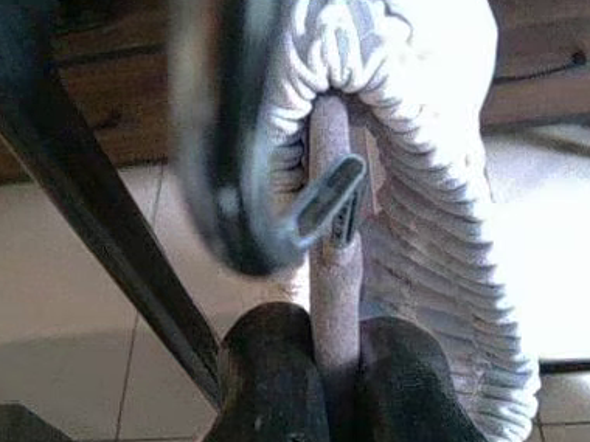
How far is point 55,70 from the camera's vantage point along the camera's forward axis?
8.29 inches

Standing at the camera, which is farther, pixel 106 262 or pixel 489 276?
pixel 106 262

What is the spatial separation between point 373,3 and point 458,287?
56mm

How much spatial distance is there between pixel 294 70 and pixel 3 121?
0.152m

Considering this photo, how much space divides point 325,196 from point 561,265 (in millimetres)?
877

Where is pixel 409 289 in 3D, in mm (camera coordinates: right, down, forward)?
(22, 13, 124)

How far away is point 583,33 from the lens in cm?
75.5

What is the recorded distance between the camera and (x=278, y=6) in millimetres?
85

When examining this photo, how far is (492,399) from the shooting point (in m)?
0.132

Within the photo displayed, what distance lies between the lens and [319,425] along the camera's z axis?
6.6cm

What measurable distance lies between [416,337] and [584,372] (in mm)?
809

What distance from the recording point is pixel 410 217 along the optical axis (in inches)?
4.46

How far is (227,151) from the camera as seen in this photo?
8.3cm

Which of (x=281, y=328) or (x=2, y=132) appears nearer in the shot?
(x=281, y=328)

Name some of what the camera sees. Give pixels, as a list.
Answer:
- hanger (329, 208)

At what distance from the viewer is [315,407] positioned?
0.227 feet

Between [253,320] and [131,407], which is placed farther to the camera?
[131,407]

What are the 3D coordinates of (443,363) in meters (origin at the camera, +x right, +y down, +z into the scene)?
(0.018, 0.018, 0.077)
